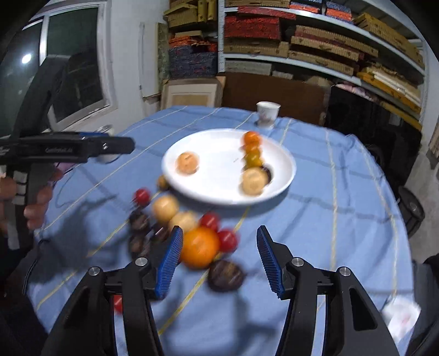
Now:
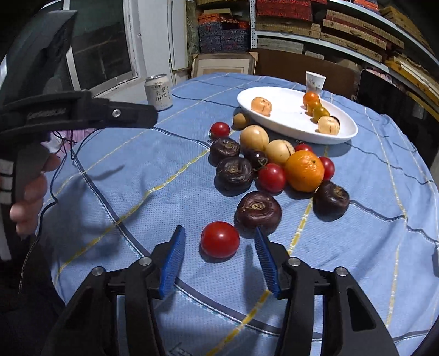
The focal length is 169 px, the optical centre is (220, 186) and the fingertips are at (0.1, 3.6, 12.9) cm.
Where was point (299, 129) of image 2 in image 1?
[210, 196]
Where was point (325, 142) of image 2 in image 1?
[245, 204]
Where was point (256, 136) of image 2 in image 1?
[161, 210]
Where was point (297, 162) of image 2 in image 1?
[189, 243]
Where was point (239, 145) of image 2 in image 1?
[148, 218]
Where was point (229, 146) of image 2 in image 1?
[140, 219]
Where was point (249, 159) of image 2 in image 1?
[151, 235]
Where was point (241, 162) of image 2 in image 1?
[145, 236]
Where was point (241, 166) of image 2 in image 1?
[143, 241]
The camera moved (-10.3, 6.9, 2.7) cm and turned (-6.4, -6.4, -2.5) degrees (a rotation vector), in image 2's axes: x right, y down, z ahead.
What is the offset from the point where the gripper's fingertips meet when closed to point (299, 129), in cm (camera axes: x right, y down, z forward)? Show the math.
Match in image 1: (210, 196)
Lens distortion: too large to triangulate
Estimated depth ~ 20.7 cm
Right of the camera ~ 10.9 cm
Down from the camera ~ -7.9 cm
From the fingertips = (right, down, depth) - fingertips = (10.9, -7.9, 20.7) - (0.1, 3.6, 12.9) = (10.8, -11.5, 7.8) cm
Between the fingers? no
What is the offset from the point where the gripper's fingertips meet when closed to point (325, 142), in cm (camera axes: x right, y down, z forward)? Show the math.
Match in image 1: (245, 204)
Lens distortion: too large to triangulate
Estimated depth ~ 21.4 cm
Right of the camera ~ 15.8 cm
Down from the camera ~ -6.7 cm
From the fingertips = (right, down, depth) - fingertips = (15.8, -6.7, 21.4) - (0.1, 3.6, 12.9) = (15.7, -10.3, 8.5) cm
Between the fingers? no
